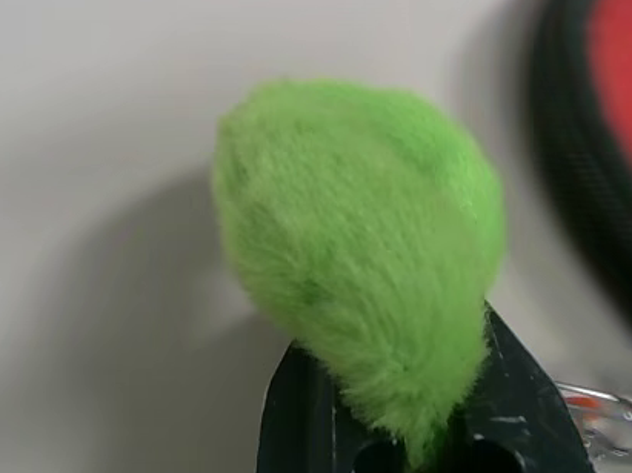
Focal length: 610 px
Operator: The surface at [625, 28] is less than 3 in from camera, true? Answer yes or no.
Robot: no
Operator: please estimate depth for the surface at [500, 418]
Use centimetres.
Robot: 6.1 cm
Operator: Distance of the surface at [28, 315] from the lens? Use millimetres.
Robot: 104 mm
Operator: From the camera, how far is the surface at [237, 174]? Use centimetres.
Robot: 7.2 cm
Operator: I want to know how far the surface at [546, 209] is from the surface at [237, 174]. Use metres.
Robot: 0.075 m
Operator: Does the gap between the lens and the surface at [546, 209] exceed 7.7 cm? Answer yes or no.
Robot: yes
